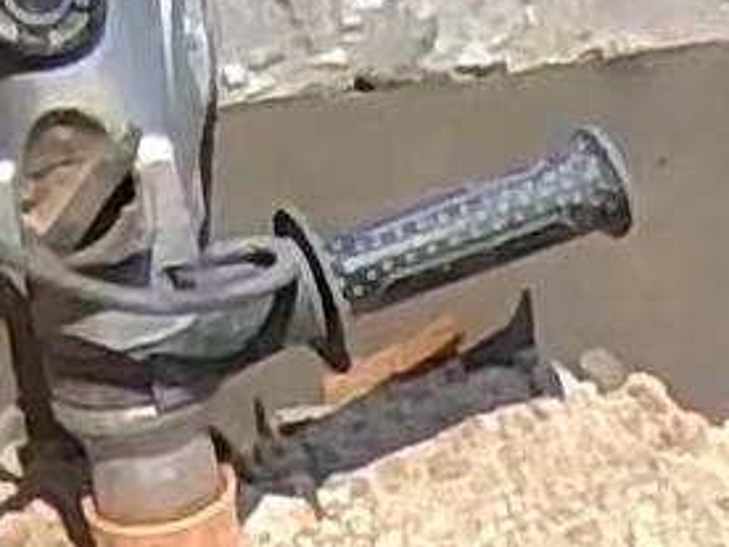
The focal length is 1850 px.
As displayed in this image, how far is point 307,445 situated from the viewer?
0.790 meters

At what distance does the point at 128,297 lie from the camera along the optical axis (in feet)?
1.953

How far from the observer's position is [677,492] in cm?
80.2

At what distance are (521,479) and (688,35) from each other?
0.197 m

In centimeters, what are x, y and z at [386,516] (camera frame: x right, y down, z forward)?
(0.9, 10.1, 77.7)

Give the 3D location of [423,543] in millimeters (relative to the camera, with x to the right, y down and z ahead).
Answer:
(24, 110, 773)

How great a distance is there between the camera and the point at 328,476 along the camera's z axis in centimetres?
78.0

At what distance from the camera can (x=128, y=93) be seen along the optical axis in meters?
0.600

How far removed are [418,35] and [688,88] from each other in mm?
112

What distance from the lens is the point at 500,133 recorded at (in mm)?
758

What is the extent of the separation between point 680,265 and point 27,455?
0.296 metres

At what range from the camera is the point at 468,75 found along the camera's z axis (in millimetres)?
747

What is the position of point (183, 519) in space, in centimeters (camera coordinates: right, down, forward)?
(-6.5, 8.8, 66.5)

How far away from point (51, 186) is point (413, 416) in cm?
26.2

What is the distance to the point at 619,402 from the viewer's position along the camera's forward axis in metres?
0.817

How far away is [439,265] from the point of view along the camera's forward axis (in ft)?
2.243

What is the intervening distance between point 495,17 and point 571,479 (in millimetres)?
198

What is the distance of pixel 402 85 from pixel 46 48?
0.639ft
